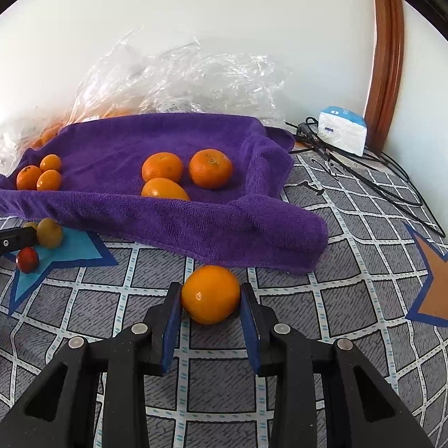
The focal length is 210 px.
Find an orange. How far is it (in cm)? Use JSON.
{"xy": [211, 293], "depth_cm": 10.4}
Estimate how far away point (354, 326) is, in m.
0.104
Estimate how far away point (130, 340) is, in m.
0.068
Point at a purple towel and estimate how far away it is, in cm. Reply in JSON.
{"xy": [144, 144], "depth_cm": 27.3}
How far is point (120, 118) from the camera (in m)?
0.288
